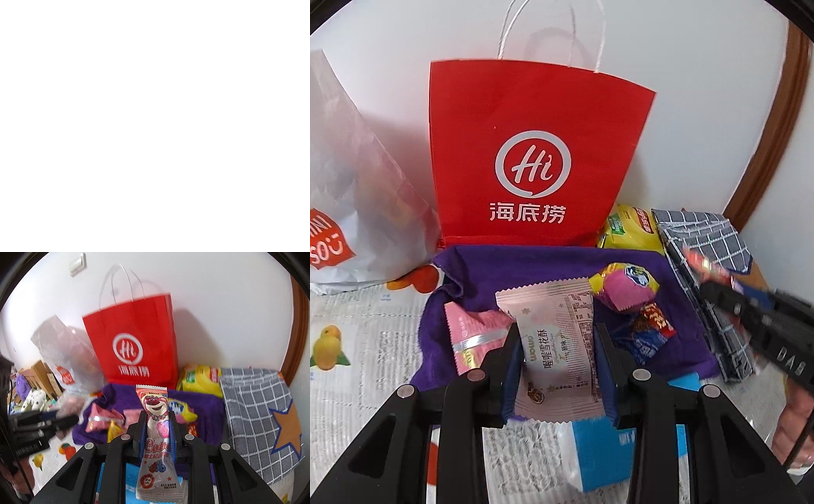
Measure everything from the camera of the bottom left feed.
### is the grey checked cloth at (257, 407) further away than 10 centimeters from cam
Yes.

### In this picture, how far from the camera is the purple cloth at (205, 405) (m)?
0.285 meters.

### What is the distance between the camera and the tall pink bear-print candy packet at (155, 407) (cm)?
11.6 centimeters.

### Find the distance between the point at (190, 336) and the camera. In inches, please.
13.5 inches.

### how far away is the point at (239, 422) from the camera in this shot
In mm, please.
196 millimeters.

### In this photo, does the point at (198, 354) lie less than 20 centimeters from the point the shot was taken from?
No.

